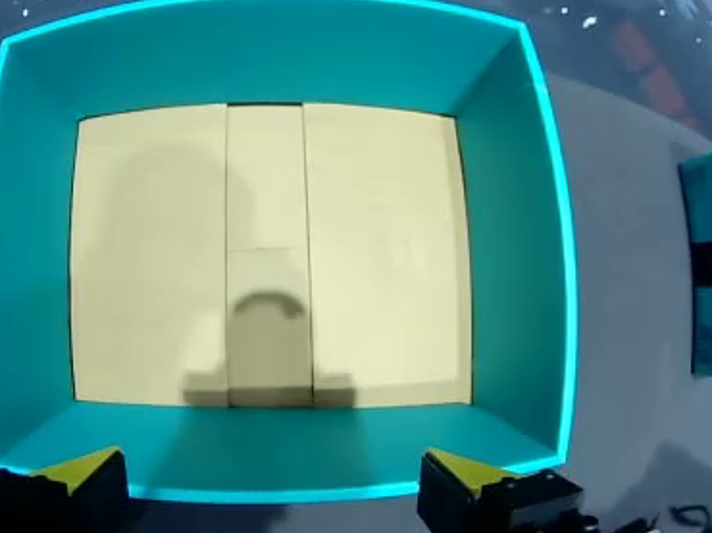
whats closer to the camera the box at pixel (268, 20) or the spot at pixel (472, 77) box at pixel (268, 20)
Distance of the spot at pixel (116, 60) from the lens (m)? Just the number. 0.238
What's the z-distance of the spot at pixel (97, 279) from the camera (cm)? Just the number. 29.6
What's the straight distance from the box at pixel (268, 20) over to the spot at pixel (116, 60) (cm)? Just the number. 11.9
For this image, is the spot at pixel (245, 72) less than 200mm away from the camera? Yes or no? No.
